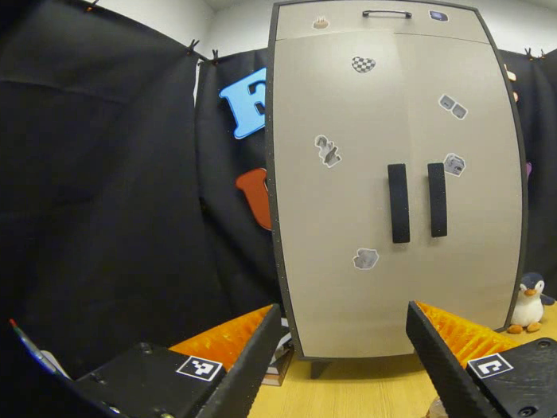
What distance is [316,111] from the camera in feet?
1.349

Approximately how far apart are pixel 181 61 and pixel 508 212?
125.9 cm

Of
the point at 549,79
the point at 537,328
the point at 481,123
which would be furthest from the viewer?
the point at 549,79

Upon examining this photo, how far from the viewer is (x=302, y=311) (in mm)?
463

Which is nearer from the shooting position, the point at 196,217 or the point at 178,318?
the point at 178,318

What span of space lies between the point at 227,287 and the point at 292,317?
79.7 centimetres

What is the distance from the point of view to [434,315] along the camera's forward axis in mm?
112

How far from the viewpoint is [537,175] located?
27.02 inches

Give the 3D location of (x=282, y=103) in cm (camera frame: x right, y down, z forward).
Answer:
(-0.3, -21.2, 42.9)

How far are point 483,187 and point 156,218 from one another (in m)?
0.958

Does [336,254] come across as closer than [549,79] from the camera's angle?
Yes

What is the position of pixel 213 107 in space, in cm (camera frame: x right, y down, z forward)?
(-32.2, -50.5, 106.7)

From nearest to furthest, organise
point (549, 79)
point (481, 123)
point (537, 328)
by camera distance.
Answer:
point (481, 123) < point (537, 328) < point (549, 79)

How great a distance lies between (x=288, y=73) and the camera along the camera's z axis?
0.421 meters

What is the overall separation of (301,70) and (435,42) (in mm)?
283

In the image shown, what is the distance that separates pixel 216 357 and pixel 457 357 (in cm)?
9.9

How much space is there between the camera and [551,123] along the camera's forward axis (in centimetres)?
58.9

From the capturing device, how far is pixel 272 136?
44.1cm

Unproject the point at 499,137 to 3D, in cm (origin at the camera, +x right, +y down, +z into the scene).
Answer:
(39.7, -15.2, 32.7)

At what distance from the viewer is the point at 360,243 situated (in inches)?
16.31

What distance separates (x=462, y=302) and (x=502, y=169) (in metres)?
0.318

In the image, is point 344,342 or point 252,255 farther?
point 252,255

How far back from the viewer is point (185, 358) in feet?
0.264
